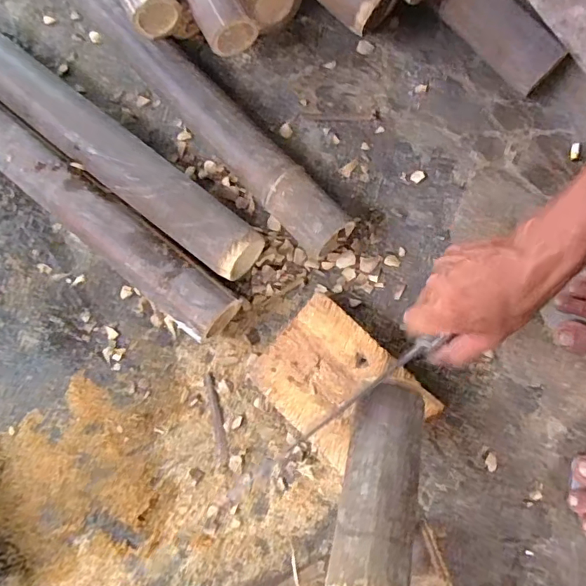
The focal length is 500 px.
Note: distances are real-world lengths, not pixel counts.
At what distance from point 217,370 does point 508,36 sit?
490 millimetres

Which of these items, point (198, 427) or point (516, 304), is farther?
point (198, 427)

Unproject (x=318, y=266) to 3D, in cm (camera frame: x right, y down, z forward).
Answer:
(3.0, -3.1, 56.7)

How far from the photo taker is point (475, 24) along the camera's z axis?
526 mm

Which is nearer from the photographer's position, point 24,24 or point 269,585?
point 269,585

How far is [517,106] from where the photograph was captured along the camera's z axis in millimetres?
576

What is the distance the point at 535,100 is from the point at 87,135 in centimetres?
52.1

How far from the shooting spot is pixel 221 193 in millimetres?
593

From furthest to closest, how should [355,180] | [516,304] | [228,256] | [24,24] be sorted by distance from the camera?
[24,24]
[355,180]
[228,256]
[516,304]

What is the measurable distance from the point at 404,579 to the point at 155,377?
32.2 centimetres

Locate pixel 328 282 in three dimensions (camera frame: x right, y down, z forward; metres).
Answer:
(0.042, -0.013, 0.565)

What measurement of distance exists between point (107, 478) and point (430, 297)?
0.379 m

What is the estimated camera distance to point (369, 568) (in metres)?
0.358

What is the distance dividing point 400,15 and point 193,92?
0.281 metres

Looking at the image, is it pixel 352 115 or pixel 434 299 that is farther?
pixel 352 115

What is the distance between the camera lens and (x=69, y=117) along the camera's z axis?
1.854ft

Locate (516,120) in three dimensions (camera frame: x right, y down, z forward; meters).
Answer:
(0.271, -0.210, 0.572)

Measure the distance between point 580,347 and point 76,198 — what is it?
1.777 ft

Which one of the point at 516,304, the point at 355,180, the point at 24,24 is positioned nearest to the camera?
the point at 516,304

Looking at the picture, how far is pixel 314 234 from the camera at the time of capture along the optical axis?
1.710 ft

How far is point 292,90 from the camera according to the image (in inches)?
24.02

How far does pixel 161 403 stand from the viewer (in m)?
0.563

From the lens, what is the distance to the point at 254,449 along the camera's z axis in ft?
1.781
